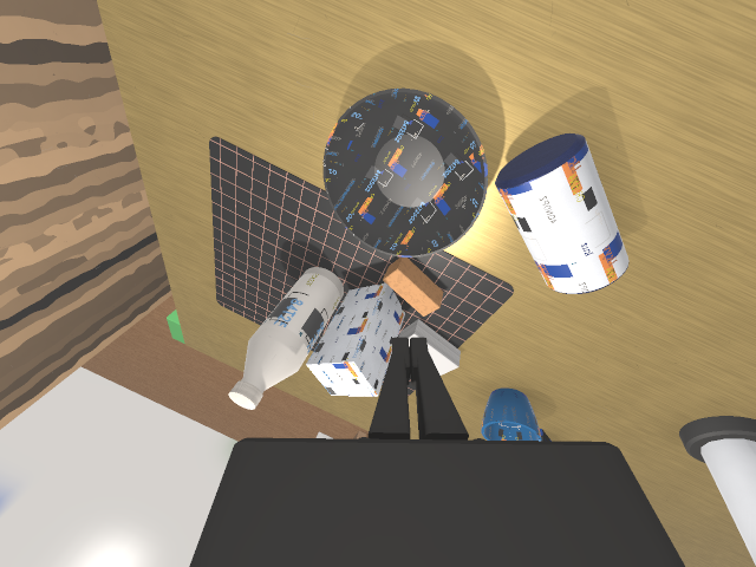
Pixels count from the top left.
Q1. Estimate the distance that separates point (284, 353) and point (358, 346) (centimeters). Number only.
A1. 8.1

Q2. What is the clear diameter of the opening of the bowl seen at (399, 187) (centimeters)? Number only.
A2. 14.6

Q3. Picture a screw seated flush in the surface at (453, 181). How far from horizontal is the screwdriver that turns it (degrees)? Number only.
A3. 50

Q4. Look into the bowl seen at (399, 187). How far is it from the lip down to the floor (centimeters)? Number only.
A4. 3.8

